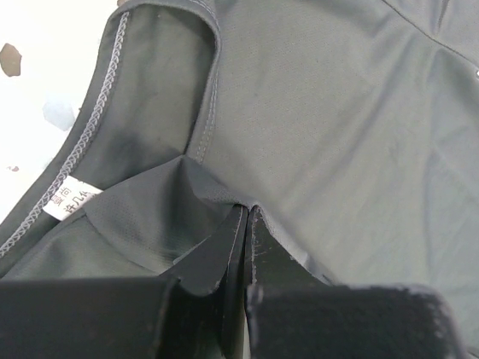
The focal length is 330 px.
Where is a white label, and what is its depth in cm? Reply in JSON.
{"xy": [71, 198], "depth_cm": 16.6}
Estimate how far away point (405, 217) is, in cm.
28.1
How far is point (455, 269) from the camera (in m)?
0.333
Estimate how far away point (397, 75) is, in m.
0.240
